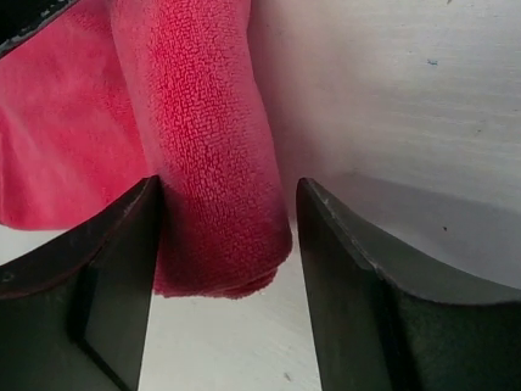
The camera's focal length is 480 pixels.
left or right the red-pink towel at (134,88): Left
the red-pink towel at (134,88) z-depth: 15.8 cm
